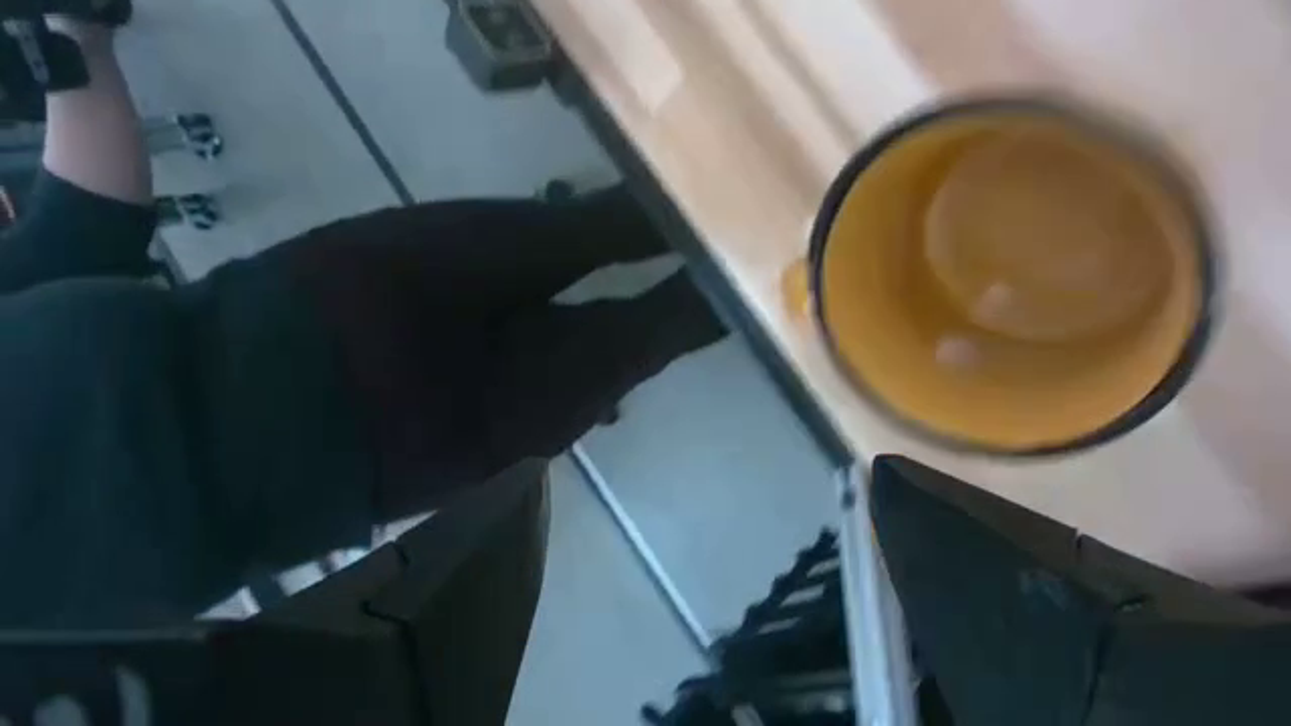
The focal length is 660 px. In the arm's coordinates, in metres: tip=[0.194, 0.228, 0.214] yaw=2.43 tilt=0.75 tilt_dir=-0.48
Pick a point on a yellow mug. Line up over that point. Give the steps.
Yellow mug: pixel (1009, 273)
Going straight down, the gripper lands at: (1062, 207)
Gap right in the image ≈ -0.011 m
Gap up in the image ≈ -0.029 m
Image right, in the arm's axes = (cos(yaw), sin(yaw)) = (cos(2.43), sin(2.43)) = (-0.757, 0.653)
Image up, in the arm's axes = (-sin(yaw), cos(yaw)) = (-0.653, -0.757)
Move = gap right · image right + gap up · image up = -0.011 · (-0.757, 0.653) + (-0.029) · (-0.653, -0.757) = (0.027, 0.015) m
Target = tip + move = (0.194, 0.228) + (0.027, 0.015) = (0.221, 0.243) m
Length of the move = √(0.027² + 0.015²) = 0.031 m
Lined up before the move (within 0.02 m)? 0.031 ≥ 0.02, so no
